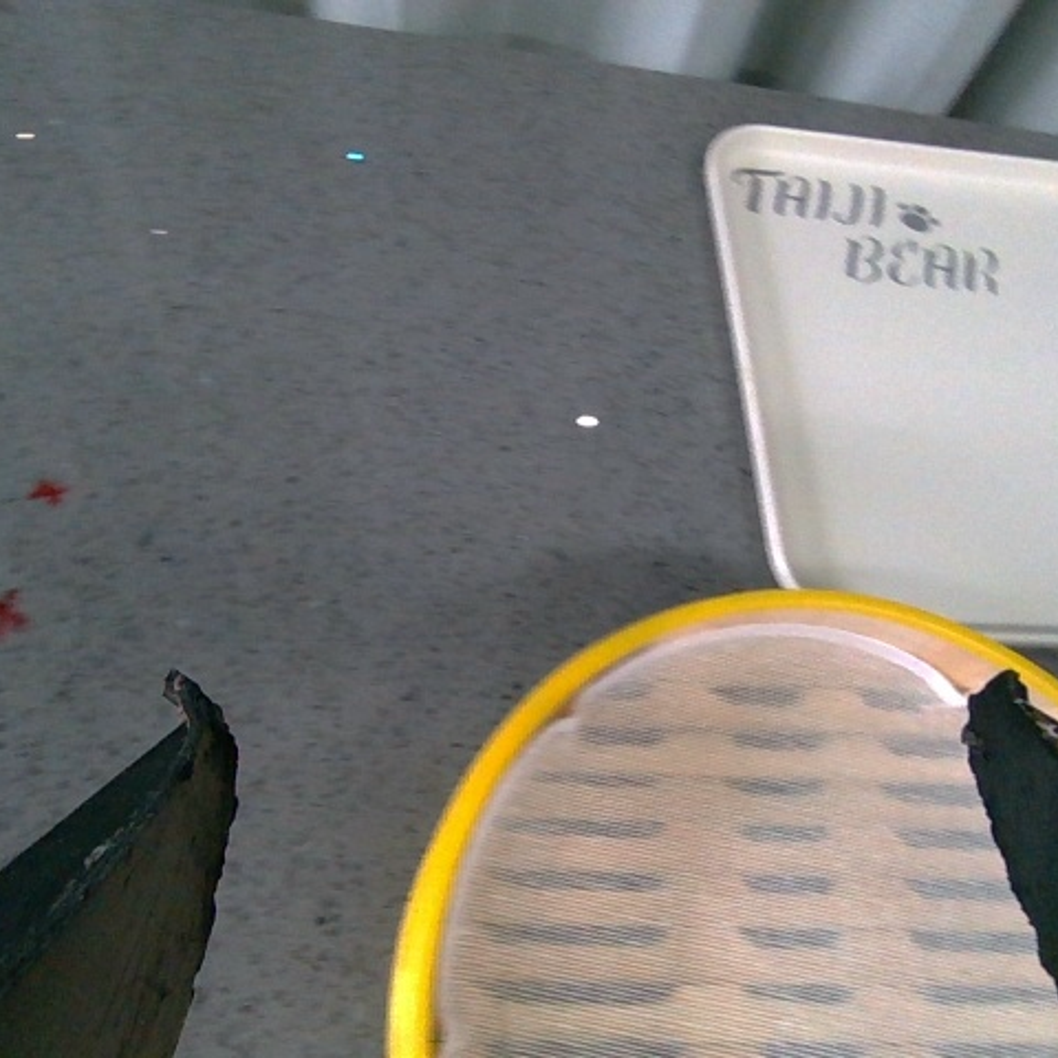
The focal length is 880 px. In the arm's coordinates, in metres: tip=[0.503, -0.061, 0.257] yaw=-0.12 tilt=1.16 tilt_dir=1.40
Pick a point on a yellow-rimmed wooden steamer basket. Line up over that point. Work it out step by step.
Yellow-rimmed wooden steamer basket: at (715, 847)
Spot straight below the gripper: (467, 956)
Error right in the picture: about 0.071 m
Error up in the picture: about 0.033 m
Picture right, in the arm's axes = (cos(yaw), sin(yaw)) = (cos(-0.12), sin(-0.12)) = (0.993, -0.120)
Picture up, in the arm's axes = (-sin(yaw), cos(yaw)) = (0.120, 0.993)
Move = error right * picture right + error up * picture up = 0.071 * (0.993, -0.120) + 0.033 * (0.120, 0.993) = (0.074, 0.024) m
Target = tip + move = (0.503, -0.061) + (0.074, 0.024) = (0.577, -0.037) m
Length of the move = sqrt(0.074^2 + 0.024^2) = 0.078 m
Lined up already (within 0.02 m)? 0.078 >= 0.02, so no
